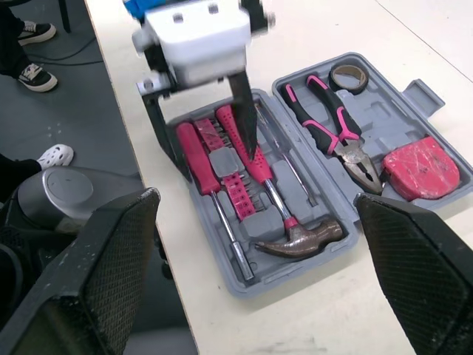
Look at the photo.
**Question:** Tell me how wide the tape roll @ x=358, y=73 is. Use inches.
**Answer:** 1.7

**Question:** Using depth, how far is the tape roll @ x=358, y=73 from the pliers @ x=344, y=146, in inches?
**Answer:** 4.0

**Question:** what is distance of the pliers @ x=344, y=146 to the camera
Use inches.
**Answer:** 11.6

